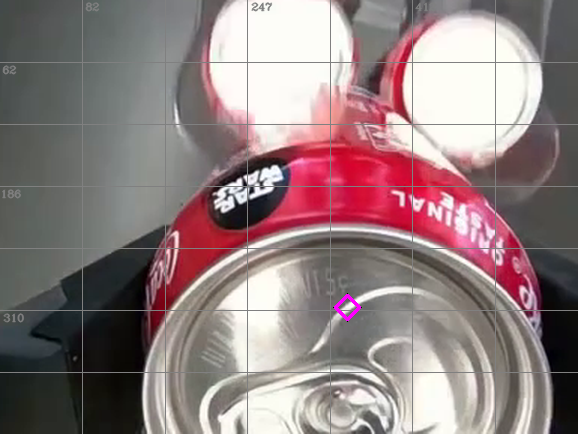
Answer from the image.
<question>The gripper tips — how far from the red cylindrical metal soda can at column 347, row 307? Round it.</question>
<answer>4 cm.</answer>
